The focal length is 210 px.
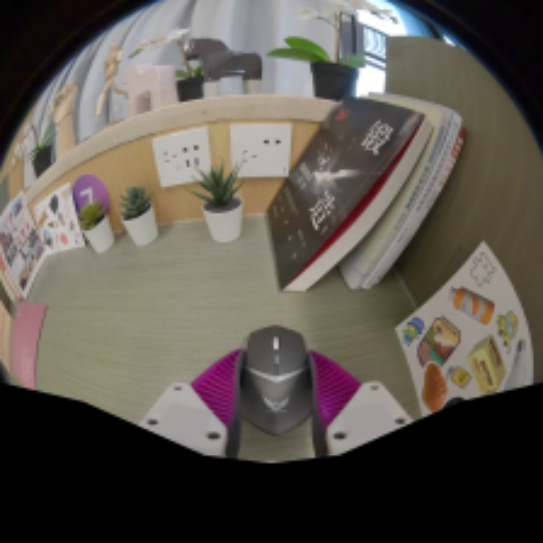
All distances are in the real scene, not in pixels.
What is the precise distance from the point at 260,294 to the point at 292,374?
13.1cm

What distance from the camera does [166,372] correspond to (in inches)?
7.05

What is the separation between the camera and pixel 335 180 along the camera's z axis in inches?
7.97

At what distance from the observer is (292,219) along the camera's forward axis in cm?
27.0

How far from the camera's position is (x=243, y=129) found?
25.4 cm

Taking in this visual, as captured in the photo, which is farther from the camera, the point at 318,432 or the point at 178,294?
the point at 178,294

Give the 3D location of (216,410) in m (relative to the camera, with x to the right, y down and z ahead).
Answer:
(-0.026, 0.065, 0.080)

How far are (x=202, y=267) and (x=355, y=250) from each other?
0.200m

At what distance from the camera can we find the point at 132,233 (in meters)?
0.289

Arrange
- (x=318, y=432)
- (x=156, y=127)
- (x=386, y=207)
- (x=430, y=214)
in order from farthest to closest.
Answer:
1. (x=156, y=127)
2. (x=430, y=214)
3. (x=386, y=207)
4. (x=318, y=432)

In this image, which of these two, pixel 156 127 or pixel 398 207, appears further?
pixel 156 127

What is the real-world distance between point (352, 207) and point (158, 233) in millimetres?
314

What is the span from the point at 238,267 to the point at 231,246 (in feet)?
0.153

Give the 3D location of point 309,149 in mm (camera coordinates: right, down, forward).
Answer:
(54, -178, 271)

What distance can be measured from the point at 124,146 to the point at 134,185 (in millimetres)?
76

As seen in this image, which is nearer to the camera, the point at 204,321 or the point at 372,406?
the point at 372,406

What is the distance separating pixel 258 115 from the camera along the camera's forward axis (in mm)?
242

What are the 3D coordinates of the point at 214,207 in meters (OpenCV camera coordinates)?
(-0.086, -0.095, 0.300)

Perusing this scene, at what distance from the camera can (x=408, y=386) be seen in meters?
0.165

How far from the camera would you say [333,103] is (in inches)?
9.25

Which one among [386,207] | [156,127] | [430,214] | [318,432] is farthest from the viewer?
[156,127]

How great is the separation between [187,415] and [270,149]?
0.324 m

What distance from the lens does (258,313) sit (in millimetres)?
233
